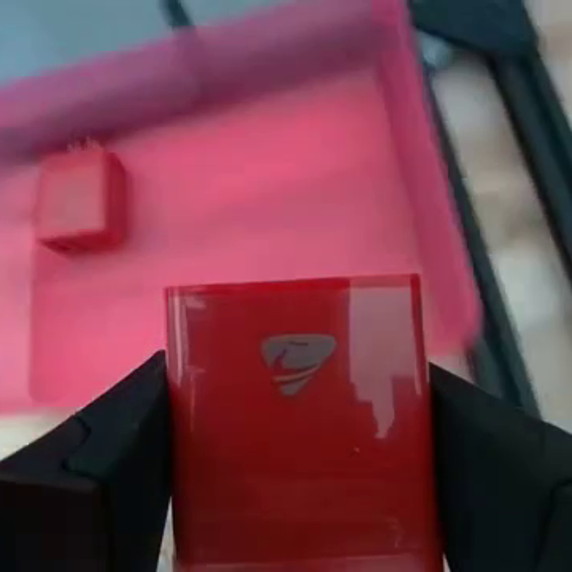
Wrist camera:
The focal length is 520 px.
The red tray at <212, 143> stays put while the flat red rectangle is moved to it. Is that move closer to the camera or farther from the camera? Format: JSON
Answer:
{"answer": "farther"}
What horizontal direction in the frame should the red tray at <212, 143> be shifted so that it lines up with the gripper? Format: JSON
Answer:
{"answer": "right"}
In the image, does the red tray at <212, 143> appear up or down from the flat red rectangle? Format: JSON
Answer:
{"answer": "up"}
